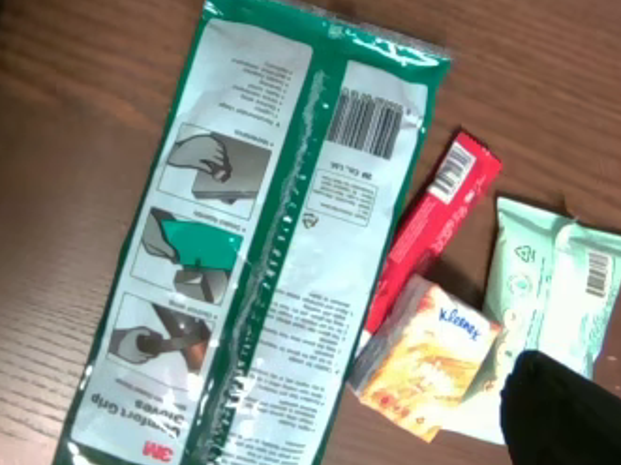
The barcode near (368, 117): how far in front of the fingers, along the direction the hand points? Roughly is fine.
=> The barcode near (368, 117): 24 cm.
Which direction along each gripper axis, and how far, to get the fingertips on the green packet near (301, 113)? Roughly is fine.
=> Shift 3 cm right, 5 cm down and 24 cm forward.
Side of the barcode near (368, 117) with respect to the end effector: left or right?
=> From what I can see, right.
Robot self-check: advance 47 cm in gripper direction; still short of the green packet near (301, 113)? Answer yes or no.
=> No
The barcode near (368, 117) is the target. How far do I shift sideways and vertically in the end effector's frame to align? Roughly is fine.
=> The sideways and vertical offset from the gripper's axis to the barcode near (368, 117) is 7 cm right and 5 cm down.
